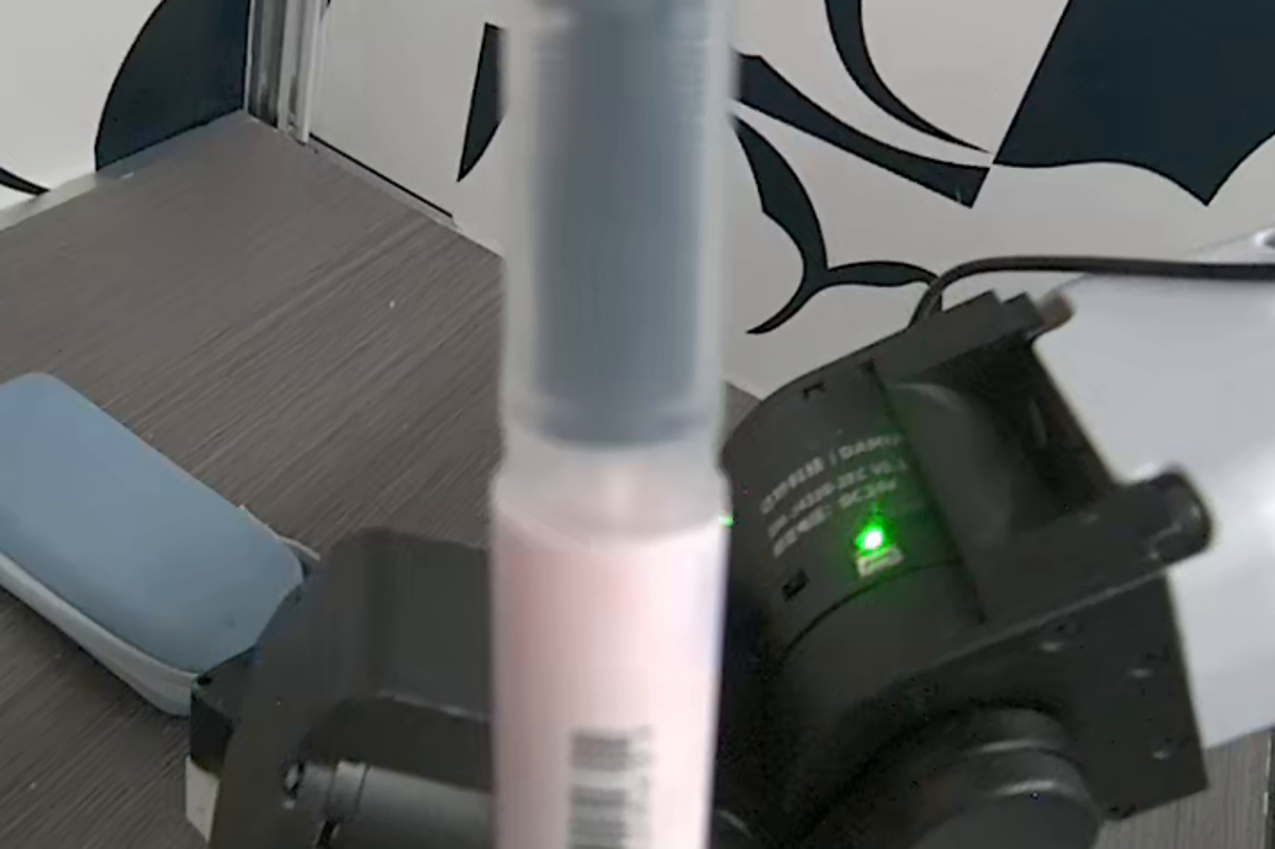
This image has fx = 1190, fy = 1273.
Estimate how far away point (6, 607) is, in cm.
48.5
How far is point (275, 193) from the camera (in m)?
0.758
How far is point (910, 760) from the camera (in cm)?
18.0
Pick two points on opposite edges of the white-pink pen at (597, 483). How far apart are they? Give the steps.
True size: about 1.0 cm
Edge pixels: (494, 482), (724, 485)
Size in pixels = sqrt((724 - 494)^2 + (485 - 482)^2) = 230 px
